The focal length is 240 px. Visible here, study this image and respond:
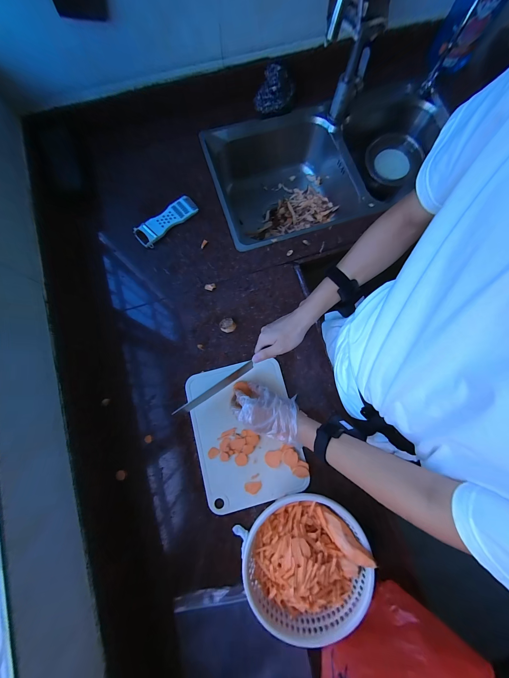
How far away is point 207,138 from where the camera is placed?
65.2 centimetres

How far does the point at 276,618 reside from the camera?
1.326 feet

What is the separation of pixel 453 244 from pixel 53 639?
2.290ft

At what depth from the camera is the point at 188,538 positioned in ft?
1.607

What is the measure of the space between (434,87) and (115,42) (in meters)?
0.827

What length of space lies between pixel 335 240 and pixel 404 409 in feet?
1.506

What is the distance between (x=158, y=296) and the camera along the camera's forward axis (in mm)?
582

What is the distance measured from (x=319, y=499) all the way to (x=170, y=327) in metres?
0.467

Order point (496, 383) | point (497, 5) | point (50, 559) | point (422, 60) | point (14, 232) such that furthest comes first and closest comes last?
point (422, 60)
point (497, 5)
point (14, 232)
point (50, 559)
point (496, 383)

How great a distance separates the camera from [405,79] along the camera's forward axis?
692 millimetres

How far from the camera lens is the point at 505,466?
0.618 feet

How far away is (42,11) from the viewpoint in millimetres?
455

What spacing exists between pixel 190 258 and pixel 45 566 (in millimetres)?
612

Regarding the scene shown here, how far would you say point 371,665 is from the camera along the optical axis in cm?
36.6

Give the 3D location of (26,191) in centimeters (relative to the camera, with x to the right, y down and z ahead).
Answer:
(-52.7, -34.3, 55.4)

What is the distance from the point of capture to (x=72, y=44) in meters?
0.511

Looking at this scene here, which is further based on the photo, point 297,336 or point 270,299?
point 270,299

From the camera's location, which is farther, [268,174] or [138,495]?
[268,174]

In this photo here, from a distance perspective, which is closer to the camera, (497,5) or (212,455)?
(212,455)

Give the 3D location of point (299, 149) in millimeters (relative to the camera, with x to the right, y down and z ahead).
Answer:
(142, -593, 751)

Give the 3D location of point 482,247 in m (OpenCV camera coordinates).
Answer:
(0.181, -0.073, 0.190)

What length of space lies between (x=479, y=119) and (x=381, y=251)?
17.4 centimetres

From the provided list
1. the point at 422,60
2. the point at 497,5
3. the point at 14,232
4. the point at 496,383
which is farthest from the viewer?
the point at 422,60
